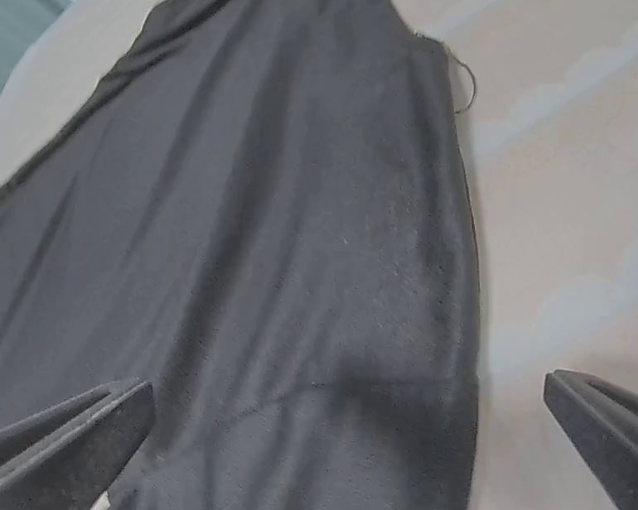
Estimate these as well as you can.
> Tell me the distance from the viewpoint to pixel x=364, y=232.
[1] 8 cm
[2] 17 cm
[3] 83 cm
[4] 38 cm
2
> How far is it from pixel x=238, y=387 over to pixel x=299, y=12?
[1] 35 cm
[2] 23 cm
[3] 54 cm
2
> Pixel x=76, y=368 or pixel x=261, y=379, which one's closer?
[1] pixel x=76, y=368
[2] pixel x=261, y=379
2
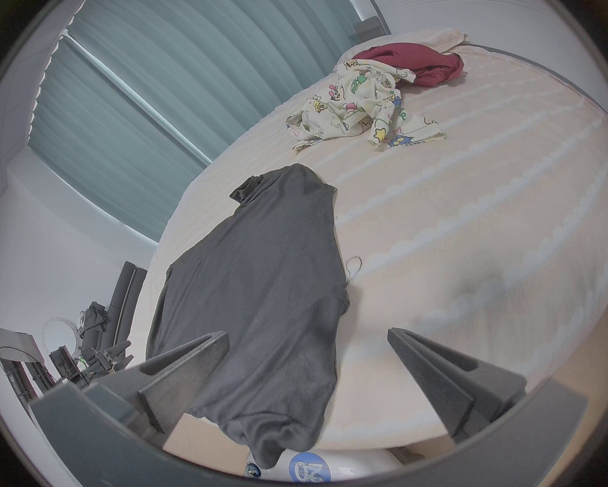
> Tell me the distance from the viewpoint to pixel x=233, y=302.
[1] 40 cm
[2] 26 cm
2
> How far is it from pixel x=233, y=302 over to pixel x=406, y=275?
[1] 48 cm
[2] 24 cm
2
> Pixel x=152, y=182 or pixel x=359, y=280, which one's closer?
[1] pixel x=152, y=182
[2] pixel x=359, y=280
2
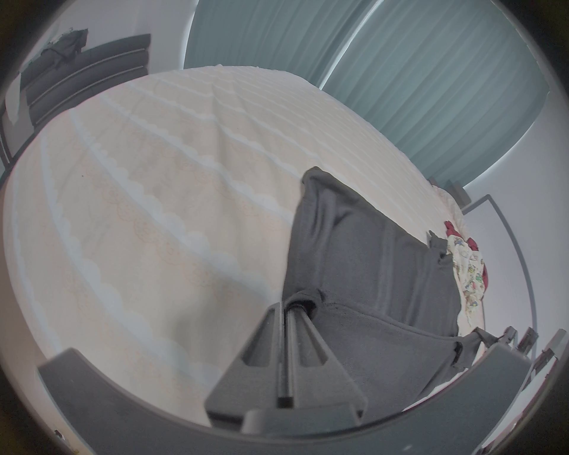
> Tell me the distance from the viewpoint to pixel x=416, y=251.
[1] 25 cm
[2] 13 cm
1
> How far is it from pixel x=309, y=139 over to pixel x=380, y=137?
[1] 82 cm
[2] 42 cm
1
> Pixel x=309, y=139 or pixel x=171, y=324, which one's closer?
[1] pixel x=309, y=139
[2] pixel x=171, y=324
2
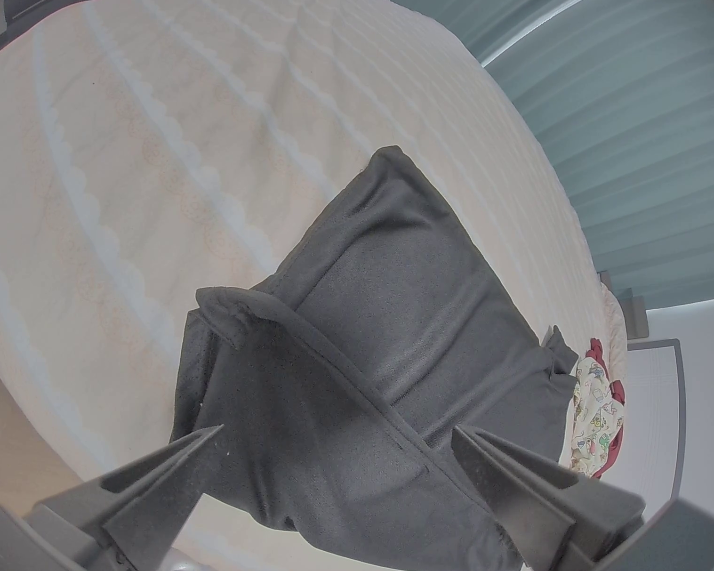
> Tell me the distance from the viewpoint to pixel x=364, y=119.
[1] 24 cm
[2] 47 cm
1
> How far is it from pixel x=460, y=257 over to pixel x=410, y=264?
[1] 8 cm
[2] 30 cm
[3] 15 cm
1
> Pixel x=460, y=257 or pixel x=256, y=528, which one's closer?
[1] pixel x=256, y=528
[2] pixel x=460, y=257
1
